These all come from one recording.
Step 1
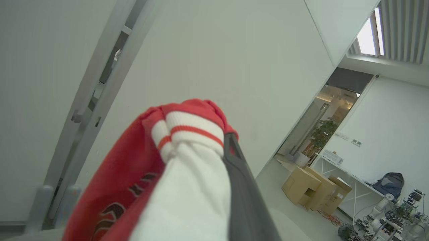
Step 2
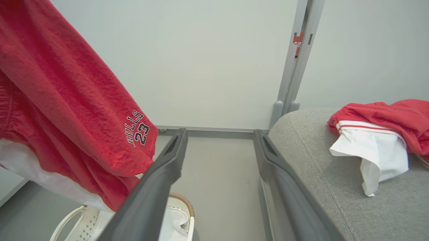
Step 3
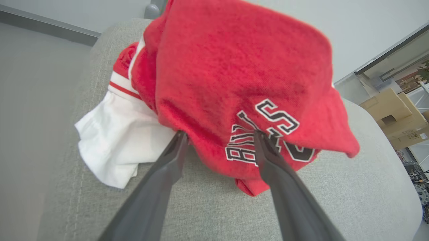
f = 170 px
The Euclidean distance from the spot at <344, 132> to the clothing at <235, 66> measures nine centimetres.
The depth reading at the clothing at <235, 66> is eight centimetres.
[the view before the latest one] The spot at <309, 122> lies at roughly thirty-eight centimetres from the camera.
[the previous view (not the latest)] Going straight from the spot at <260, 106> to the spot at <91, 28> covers seventy-four centimetres.
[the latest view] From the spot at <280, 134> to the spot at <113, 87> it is fifteen centimetres.
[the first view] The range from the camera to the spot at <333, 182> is two hundred eighteen centimetres.
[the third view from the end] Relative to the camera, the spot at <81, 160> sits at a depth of fifty-one centimetres.
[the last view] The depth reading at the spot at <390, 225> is thirty-one centimetres.
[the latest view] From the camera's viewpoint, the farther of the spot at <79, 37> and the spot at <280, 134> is the spot at <79, 37>.
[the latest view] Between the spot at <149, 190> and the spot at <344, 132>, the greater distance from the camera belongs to the spot at <344, 132>.
